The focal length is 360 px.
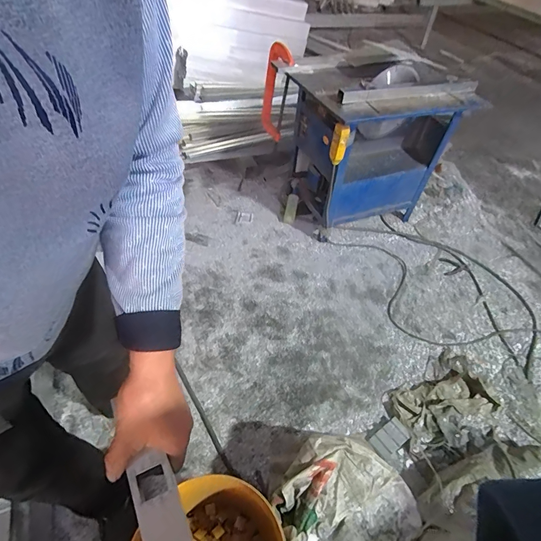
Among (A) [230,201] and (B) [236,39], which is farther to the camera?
(B) [236,39]

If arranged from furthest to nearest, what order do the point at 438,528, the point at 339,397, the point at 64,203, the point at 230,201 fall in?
the point at 230,201
the point at 339,397
the point at 438,528
the point at 64,203

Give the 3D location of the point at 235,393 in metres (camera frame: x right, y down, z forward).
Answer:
(-0.116, 0.408, 1.193)

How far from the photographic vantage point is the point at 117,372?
1.017m

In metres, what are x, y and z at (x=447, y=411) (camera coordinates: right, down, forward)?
(0.572, 0.457, 1.163)

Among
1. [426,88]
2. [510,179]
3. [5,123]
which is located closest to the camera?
[5,123]

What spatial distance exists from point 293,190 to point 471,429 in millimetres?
1214

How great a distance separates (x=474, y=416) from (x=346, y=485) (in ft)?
1.859

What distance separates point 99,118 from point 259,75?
87.46 inches

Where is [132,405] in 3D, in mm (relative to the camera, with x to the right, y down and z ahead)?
(-134, 131, 348)

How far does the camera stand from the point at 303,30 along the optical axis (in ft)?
7.182

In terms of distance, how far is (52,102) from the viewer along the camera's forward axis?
20.3cm

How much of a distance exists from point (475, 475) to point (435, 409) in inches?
8.82

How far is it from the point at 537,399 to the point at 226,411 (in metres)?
1.048

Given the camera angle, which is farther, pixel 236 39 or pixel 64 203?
pixel 236 39

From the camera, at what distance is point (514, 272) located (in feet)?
5.280

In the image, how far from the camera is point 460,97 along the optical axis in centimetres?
138.6

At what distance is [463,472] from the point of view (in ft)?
3.240

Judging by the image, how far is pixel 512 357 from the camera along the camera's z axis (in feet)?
4.368

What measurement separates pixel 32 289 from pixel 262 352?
1.068m

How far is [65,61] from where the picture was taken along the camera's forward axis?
0.652ft

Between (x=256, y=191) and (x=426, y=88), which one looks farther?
(x=256, y=191)

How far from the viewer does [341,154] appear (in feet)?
4.267
